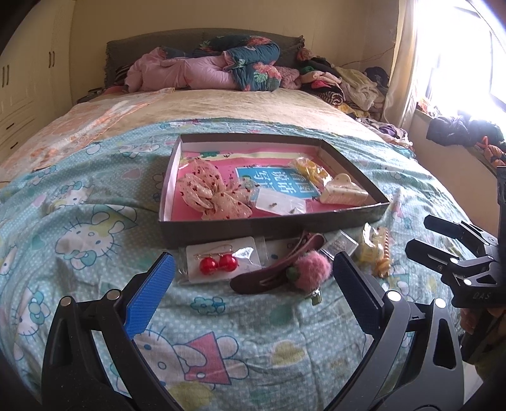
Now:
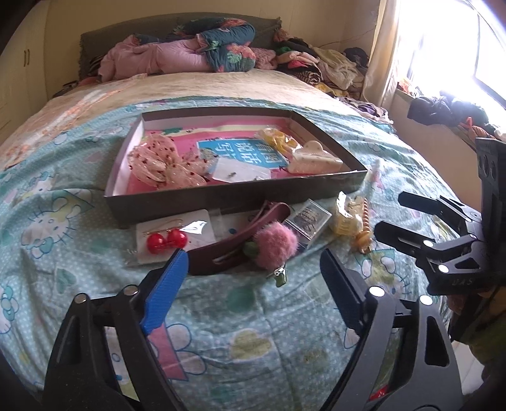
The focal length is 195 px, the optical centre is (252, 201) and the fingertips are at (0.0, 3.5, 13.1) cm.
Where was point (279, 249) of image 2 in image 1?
[317, 274]
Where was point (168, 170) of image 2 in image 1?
[216, 198]
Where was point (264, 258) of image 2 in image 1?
[303, 281]
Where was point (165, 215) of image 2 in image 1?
[214, 240]
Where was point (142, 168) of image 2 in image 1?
[193, 196]
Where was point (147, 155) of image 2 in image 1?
[196, 182]
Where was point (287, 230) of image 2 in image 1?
[323, 258]
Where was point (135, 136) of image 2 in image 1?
[175, 157]
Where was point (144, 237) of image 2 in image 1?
[195, 259]
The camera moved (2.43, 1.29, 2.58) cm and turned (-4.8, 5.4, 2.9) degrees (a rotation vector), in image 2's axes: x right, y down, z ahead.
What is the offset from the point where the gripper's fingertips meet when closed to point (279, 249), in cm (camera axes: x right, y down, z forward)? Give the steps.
Same point in image 1: (317, 274)
Lens distortion: too large to triangulate
Estimated depth ≈ 13.9 cm
Right of the camera = (x - centre x) * depth / focal length = (279 - 252) * 13.9 / 195 = 1.9 cm
Down from the camera = (y - centre y) * depth / focal length = (249 - 201) * 13.9 / 195 = 3.4 cm
Offset = (right, down, depth) - fingertips = (1.9, 3.4, 13.9) - (0.0, 3.5, 13.1) = (1.9, -0.1, 0.8) cm
Between the fingers? maybe
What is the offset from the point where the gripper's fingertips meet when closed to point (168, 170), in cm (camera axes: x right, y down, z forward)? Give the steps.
Same point in image 1: (216, 198)
Lens distortion: too large to triangulate
Estimated depth ≈ 17.9 cm
Right of the camera ≈ -8.3 cm
Down from the camera ≈ -3.1 cm
Offset = (right, down, depth) - fingertips = (-8.3, -3.1, 17.9) - (0.0, 3.5, 13.1) = (-8.3, -6.6, 4.8) cm
Between the fingers? no
